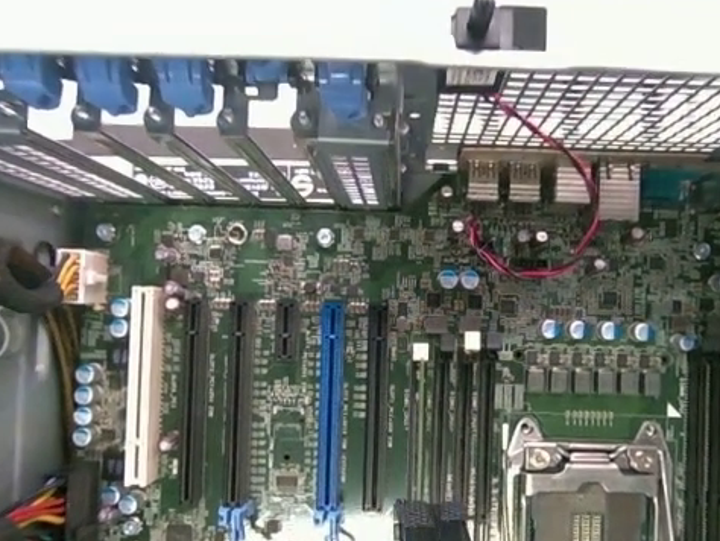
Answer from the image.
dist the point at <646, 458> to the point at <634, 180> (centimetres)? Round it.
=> Best guess: 12 centimetres.
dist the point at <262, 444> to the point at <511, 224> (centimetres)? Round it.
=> Best guess: 15 centimetres.
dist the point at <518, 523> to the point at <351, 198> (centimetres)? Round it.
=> Best guess: 16 centimetres.
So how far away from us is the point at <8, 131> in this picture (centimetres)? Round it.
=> The camera is 18 centimetres from the point at <8, 131>.
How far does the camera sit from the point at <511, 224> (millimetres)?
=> 271 millimetres or so.
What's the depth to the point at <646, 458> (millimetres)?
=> That's 254 millimetres.
